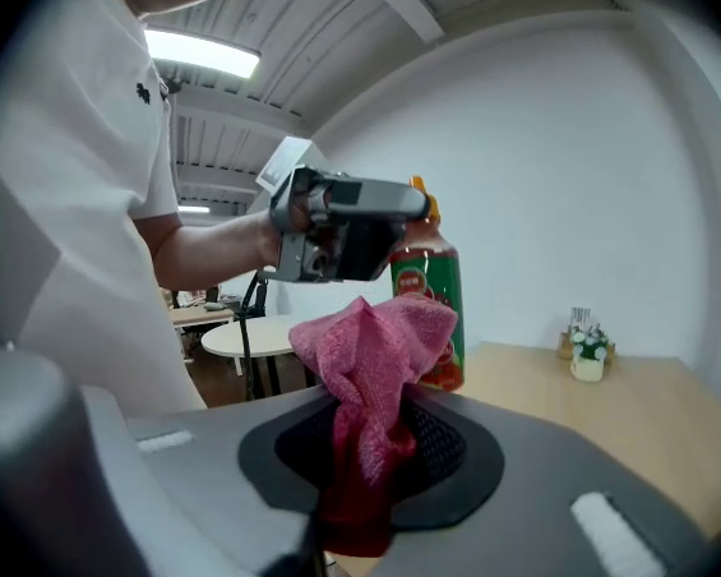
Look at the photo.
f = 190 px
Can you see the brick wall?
nope

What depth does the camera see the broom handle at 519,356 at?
I can't tell, because I don't see any broom handle.

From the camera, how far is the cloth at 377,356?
approx. 89 mm

